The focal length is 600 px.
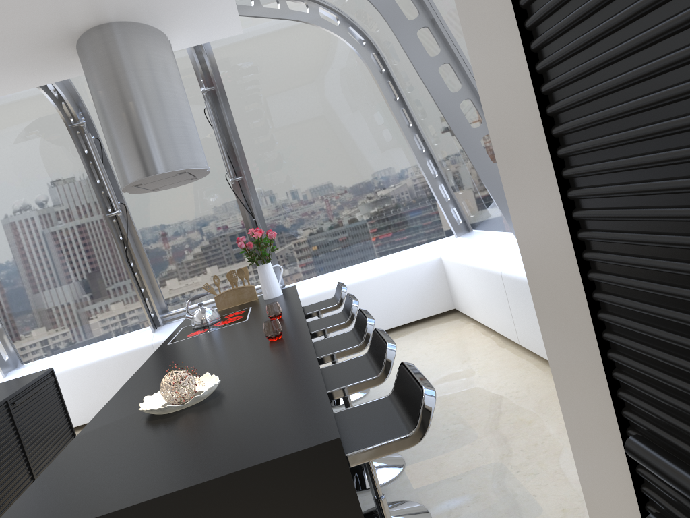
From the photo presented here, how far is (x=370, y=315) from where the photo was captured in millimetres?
3143

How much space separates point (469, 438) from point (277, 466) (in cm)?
200

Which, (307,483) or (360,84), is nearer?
(307,483)

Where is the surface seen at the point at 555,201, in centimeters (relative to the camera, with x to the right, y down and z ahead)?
(33, -9, 93)

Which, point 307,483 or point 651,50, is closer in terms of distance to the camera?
point 651,50

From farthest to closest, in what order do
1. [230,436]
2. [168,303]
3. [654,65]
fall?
[168,303] → [230,436] → [654,65]

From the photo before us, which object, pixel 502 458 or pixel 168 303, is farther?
pixel 168 303

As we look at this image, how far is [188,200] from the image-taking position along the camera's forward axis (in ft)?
19.9

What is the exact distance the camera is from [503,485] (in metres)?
2.75

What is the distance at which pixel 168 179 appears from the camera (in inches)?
163

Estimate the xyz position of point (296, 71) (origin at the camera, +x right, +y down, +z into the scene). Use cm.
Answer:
(-48, -183, 584)

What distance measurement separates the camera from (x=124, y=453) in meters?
1.99

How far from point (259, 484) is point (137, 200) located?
16.1ft

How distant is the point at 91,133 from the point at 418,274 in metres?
3.48

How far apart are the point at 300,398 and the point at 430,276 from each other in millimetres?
4323

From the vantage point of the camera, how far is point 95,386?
5916mm

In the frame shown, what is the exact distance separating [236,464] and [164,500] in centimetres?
20

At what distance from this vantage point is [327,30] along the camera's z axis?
5349mm

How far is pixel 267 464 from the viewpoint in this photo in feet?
5.18

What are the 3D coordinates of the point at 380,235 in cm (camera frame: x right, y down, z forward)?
(39, -26, 659)

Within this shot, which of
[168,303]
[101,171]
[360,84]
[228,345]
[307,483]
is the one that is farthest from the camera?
[168,303]

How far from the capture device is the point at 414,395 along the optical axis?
187 cm

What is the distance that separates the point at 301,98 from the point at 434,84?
201cm
